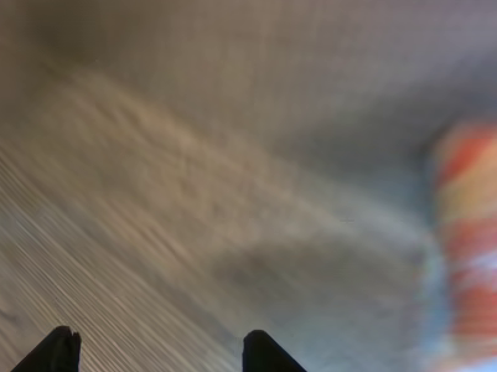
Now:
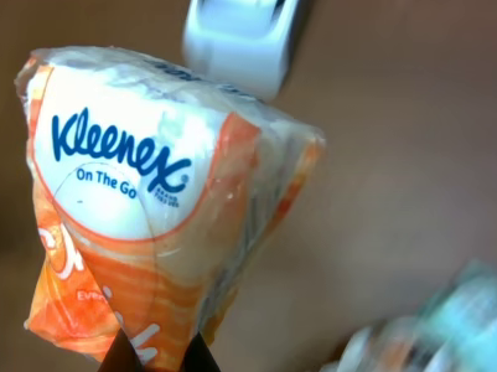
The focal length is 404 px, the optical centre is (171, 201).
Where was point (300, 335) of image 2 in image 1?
out of view
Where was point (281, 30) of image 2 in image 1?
out of view
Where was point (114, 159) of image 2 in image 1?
moved
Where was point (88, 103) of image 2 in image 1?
moved
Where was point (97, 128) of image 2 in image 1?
moved
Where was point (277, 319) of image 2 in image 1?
out of view
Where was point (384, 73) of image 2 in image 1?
out of view
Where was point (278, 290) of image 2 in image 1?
out of view
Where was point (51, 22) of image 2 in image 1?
out of view
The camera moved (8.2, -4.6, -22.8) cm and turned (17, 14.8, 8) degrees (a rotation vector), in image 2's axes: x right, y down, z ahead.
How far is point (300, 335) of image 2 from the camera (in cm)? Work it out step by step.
Match in image 1: out of view, so can't triangulate
Depth: about 31.4 cm
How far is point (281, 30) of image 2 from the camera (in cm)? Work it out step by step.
Match in image 1: out of view, so can't triangulate
Depth: about 30.8 cm
